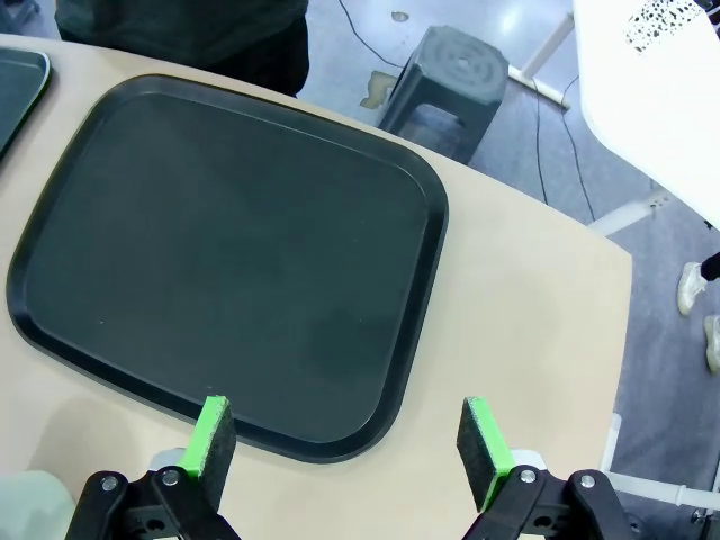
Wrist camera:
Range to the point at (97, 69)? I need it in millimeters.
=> 322 millimeters.
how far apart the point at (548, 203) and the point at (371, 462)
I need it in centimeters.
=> 133.3 centimeters.
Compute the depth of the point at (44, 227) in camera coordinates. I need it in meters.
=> 0.276 meters.
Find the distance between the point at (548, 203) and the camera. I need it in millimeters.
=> 1359 millimeters.
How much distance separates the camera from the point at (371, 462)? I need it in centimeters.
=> 28.7 centimeters.
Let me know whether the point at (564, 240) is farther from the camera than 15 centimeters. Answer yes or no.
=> Yes.
